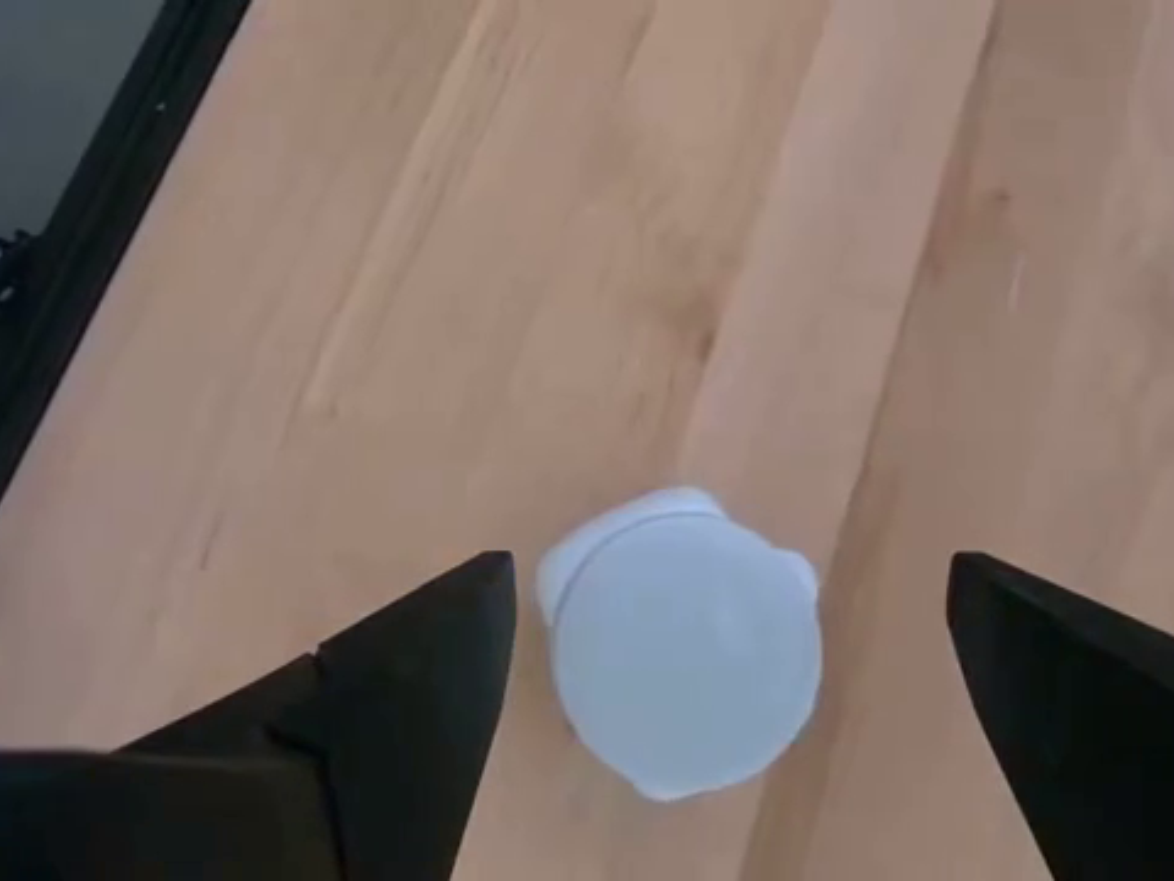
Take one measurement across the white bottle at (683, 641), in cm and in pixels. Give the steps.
True size ≈ 3.9 cm
Edge pixels: (551, 669), (817, 614)
Size in pixels = √((817 - 551)² + (669 - 614)²) = 272 px
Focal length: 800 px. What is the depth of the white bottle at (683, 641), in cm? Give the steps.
Depth = focal length × true size / size in pixels = 800 × 3.9 / 272 = 11.5 cm
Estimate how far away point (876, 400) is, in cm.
20.8
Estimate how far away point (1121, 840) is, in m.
0.073
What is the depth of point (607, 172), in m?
0.213
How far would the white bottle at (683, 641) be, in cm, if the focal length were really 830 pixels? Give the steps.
Depth = focal length × true size / size in pixels = 830 × 3.9 / 272 = 11.9 cm
